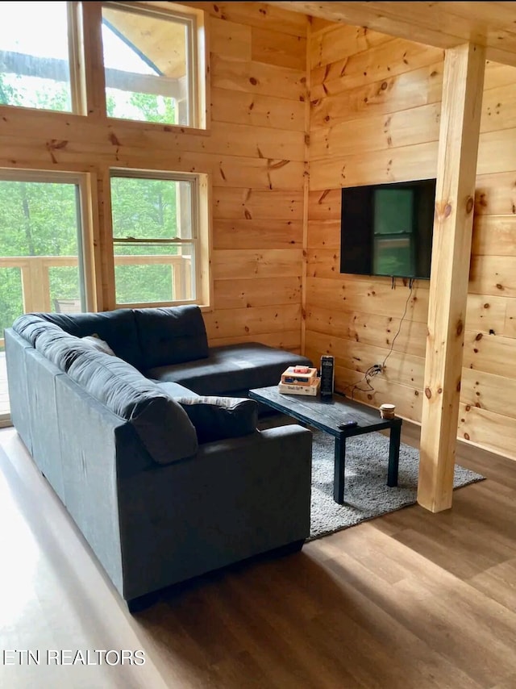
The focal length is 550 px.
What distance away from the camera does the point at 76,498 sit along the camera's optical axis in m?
2.53

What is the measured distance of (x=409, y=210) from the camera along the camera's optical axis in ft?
12.9

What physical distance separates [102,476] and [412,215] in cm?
285

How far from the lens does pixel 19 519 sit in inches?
110

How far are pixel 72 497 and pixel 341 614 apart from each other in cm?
133

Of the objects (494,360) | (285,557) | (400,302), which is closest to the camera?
(285,557)

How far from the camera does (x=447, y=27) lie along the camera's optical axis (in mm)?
2096

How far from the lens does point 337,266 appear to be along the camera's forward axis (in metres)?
4.84

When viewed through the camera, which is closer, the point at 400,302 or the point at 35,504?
the point at 35,504

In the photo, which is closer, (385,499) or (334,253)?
(385,499)

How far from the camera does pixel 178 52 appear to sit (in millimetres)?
4441

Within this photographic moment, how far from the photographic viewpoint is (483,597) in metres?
2.24

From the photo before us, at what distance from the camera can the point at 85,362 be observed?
8.20 feet

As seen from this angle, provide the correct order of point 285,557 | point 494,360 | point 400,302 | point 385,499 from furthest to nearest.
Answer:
point 400,302 → point 494,360 → point 385,499 → point 285,557

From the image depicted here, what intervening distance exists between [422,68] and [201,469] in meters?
3.26

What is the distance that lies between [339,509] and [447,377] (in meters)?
0.88

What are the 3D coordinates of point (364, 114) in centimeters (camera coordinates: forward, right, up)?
(439, 85, 183)

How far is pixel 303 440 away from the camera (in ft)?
7.87

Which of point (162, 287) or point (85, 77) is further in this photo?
point (162, 287)

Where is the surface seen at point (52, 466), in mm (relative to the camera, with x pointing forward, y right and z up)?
(2912, -1083, -642)

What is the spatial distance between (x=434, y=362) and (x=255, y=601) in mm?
1410

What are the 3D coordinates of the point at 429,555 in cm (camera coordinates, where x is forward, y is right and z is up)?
(252, 78, -96)

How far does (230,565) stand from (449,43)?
8.00 ft
